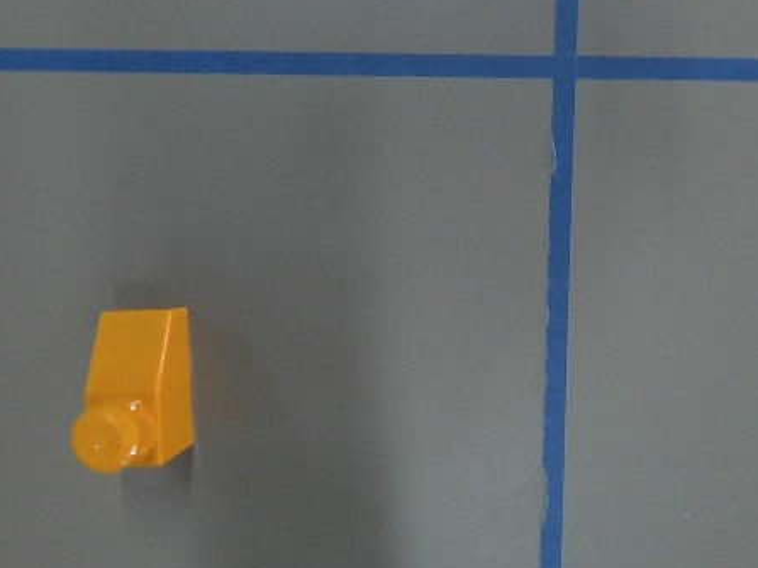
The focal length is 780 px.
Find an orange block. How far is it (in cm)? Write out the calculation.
Pixel: (134, 423)
Edge pixels: (85, 392), (190, 388)
Apparent span = √((190 - 85)² + (392 - 388)²) = 105 px
Actual span ≈ 4.3 cm
Distance = focal length × actual span / apparent span = 780 × 4.3 / 105 = 31.9 cm
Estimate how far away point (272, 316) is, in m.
0.351
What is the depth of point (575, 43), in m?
0.343
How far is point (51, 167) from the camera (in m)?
0.348
